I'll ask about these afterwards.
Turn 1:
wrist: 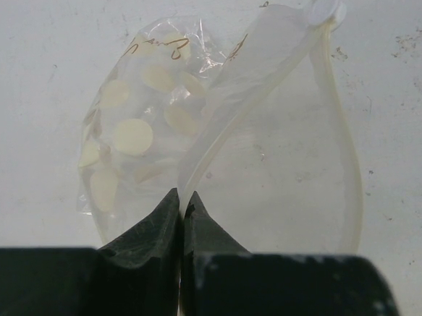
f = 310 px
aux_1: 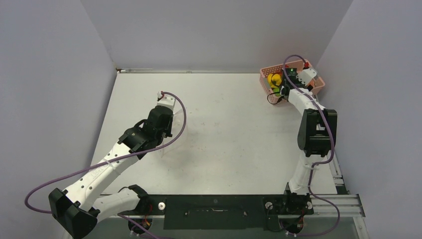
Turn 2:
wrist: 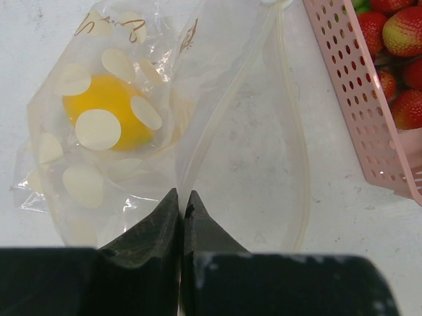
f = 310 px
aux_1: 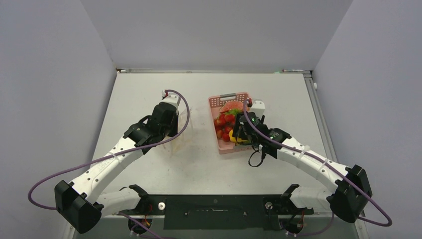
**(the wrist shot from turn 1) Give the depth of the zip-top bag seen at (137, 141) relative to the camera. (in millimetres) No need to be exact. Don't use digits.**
Three hundred forty-eight millimetres.

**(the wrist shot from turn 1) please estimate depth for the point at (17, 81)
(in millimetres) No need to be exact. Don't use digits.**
Three hundred seventy-five millimetres.

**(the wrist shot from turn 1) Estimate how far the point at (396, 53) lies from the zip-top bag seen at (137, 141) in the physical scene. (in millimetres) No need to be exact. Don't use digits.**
Two hundred eighty-nine millimetres.

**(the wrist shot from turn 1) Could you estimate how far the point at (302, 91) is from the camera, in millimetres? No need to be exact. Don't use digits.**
Three hundred thirty-nine millimetres.

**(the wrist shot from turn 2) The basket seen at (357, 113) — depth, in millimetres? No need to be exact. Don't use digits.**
Three hundred two millimetres.

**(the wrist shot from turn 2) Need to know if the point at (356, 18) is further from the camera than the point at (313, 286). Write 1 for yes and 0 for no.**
1

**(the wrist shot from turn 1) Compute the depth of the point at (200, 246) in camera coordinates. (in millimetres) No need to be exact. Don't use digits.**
Seventy-nine millimetres.

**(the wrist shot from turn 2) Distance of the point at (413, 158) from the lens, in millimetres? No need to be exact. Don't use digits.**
Three hundred thirty-seven millimetres.

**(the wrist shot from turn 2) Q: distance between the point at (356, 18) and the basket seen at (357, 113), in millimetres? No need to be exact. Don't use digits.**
Eighty-nine millimetres.

